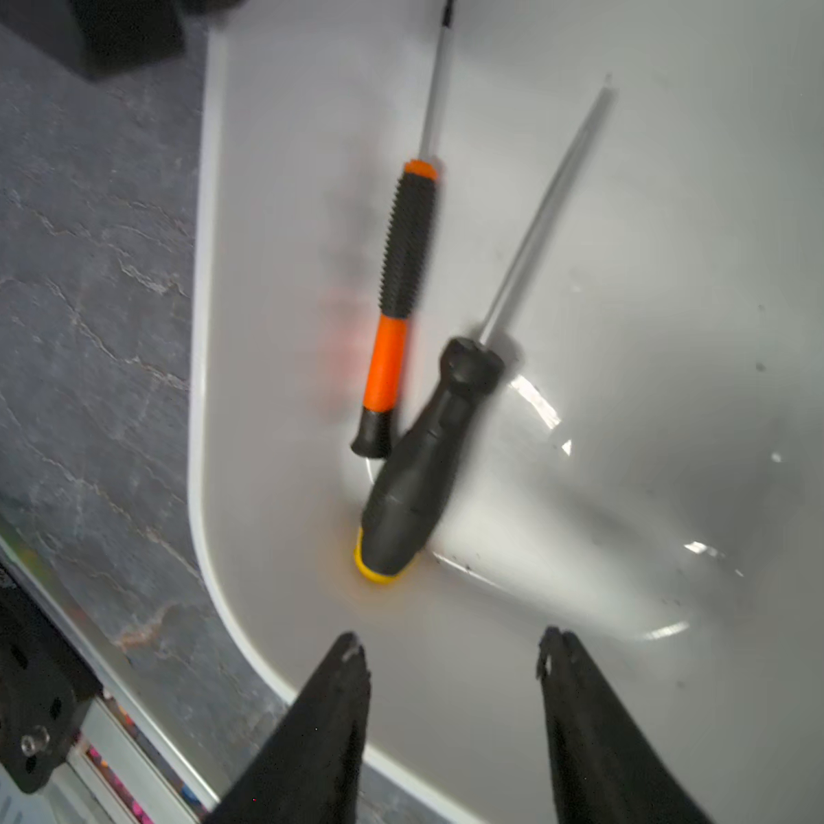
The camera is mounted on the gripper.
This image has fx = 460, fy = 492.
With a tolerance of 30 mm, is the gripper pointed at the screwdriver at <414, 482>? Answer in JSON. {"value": true}
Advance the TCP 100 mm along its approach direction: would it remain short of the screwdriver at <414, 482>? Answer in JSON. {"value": false}
